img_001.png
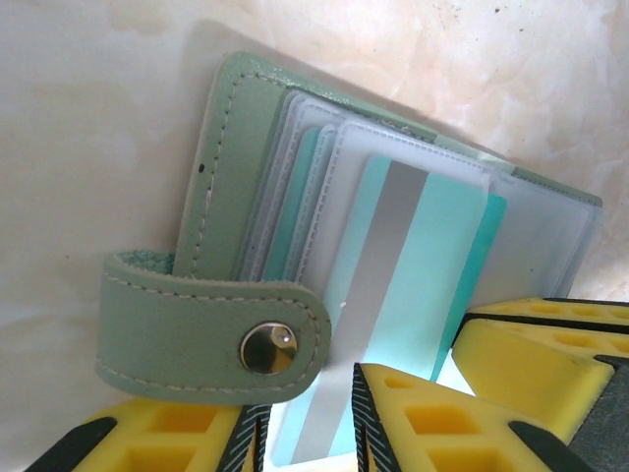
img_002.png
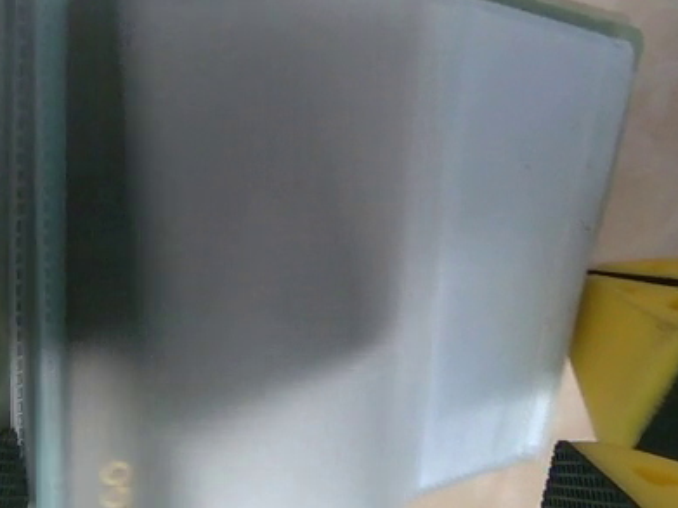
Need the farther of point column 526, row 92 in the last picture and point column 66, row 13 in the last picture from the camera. Point column 526, row 92 in the last picture
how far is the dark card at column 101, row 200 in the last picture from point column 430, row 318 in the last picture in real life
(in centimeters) 7.0cm
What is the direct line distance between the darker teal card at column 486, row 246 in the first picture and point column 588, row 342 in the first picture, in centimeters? 3.7cm
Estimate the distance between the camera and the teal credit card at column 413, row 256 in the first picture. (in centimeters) 10.4cm
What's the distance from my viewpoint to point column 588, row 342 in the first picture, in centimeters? 10.4cm
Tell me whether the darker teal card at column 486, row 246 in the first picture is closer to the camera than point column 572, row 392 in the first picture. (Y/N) N
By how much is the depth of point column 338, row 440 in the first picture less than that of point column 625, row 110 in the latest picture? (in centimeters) 4.8cm
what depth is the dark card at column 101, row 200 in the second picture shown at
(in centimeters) 8.7cm
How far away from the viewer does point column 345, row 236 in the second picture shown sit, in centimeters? 11.3cm
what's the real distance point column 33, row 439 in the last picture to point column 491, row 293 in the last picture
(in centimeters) 9.1cm
